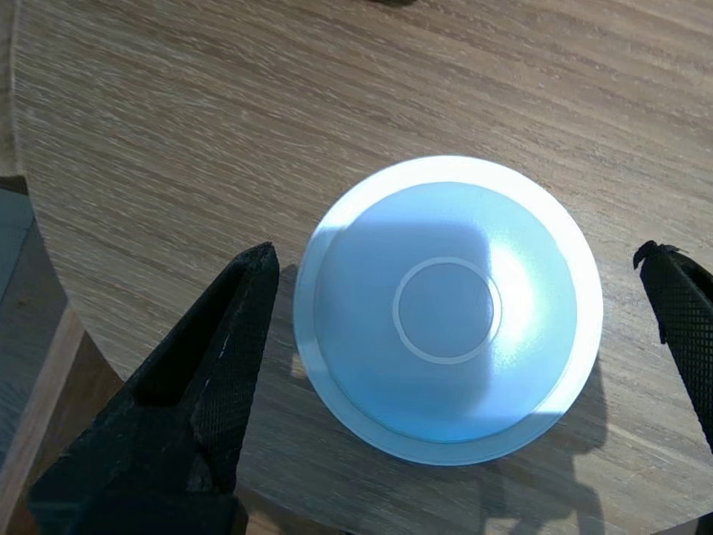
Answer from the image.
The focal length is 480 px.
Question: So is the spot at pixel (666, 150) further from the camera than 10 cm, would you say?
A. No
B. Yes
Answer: B

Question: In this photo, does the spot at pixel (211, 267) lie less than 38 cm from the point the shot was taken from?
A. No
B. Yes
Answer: B

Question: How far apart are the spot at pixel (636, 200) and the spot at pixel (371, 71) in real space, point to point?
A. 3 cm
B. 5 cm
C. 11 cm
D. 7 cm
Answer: C

